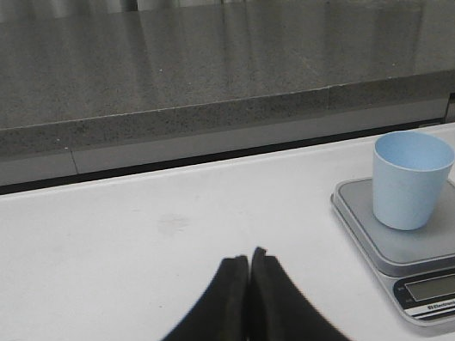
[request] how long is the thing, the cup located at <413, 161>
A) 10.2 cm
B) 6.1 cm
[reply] A)
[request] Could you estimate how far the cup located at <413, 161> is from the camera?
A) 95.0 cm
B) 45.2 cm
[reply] B)
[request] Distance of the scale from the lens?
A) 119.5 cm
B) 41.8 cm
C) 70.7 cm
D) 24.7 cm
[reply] B)
